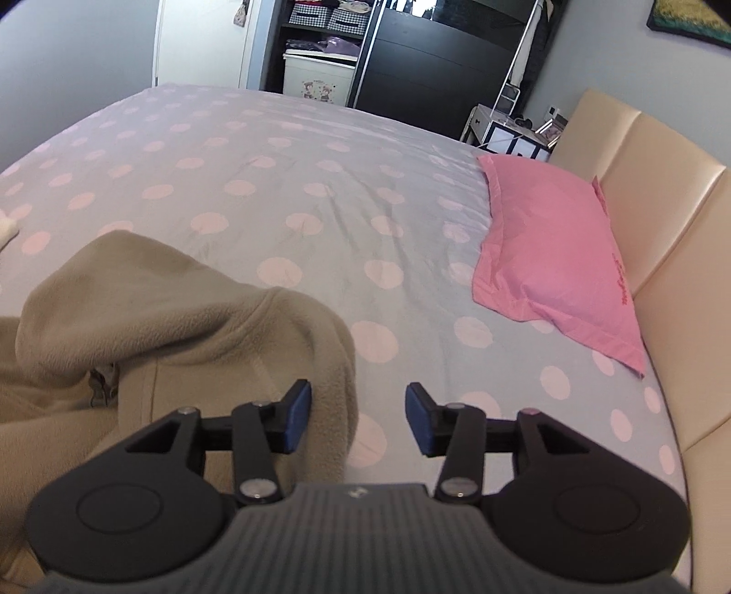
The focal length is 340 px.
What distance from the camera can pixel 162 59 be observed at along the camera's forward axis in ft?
5.86

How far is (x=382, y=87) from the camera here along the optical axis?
1.98m

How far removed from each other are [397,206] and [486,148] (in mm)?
1049

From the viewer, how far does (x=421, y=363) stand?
0.46 metres

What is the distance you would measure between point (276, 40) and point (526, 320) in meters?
2.46

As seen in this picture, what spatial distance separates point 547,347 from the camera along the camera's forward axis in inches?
21.80

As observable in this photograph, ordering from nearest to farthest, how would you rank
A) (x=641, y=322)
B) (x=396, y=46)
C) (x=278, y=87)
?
(x=641, y=322) < (x=396, y=46) < (x=278, y=87)

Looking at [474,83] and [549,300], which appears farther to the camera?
[474,83]

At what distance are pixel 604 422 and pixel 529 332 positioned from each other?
0.729 ft

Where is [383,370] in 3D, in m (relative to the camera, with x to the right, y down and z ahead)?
(0.031, 0.081, 0.440)

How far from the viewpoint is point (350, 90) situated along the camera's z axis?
6.754 feet

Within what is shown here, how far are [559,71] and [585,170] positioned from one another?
3.482 feet

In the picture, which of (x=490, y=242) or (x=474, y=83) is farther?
(x=474, y=83)

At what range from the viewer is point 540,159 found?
1421 mm

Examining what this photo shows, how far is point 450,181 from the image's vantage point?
0.96 metres

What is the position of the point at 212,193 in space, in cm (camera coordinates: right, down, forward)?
(-29.6, -23.2, 62.4)

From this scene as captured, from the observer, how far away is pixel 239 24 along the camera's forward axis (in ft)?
5.39

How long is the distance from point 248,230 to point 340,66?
210.1 centimetres

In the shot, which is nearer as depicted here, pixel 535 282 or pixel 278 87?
pixel 535 282

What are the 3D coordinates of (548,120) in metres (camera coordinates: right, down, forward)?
(1.099, -1.088, 1.553)

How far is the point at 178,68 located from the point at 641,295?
302.2cm

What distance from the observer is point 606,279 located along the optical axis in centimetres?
60.6

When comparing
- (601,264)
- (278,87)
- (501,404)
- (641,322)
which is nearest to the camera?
(501,404)
